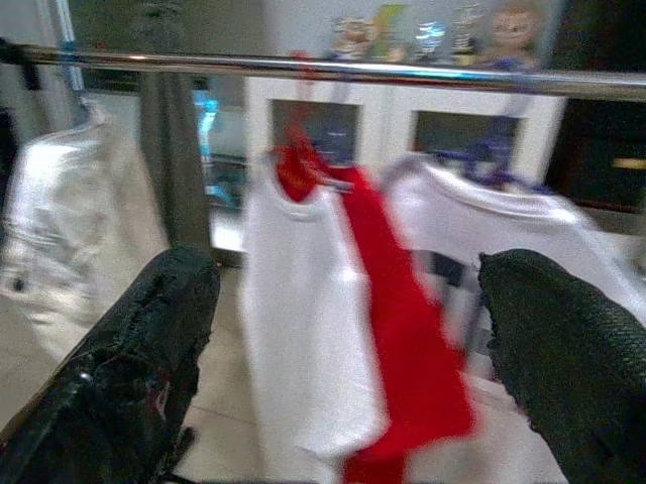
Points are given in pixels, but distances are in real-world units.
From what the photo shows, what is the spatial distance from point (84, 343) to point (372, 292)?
0.267 metres

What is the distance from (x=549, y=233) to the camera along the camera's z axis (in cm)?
30.1

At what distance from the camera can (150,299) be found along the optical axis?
0.232 feet

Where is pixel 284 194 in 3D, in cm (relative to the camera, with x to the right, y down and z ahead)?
(-3.8, -4.3, 40.8)

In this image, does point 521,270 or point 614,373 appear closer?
point 614,373

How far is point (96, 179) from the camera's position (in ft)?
1.569

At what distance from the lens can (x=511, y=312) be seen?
8.9 centimetres

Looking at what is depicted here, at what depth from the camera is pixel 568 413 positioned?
0.237 ft

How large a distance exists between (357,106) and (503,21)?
18.03 inches

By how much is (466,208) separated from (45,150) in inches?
16.30

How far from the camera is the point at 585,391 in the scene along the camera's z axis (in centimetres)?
6.8

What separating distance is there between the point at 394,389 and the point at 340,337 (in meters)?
0.060

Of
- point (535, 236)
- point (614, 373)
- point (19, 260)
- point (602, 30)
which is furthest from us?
point (602, 30)

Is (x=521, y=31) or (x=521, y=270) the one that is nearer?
(x=521, y=270)

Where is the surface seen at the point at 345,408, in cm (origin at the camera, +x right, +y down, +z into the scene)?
(1.8, 13.6, 32.5)

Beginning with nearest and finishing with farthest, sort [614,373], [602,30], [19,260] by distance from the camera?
[614,373], [19,260], [602,30]

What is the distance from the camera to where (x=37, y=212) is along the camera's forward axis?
403 mm

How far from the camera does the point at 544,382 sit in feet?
0.256

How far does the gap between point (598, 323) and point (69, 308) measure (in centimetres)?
51.2

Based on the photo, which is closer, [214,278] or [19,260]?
[214,278]

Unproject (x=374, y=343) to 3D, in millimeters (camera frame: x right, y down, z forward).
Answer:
(40, 82, 316)

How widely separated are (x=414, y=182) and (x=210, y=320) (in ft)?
1.117

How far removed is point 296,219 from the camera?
1.275 ft
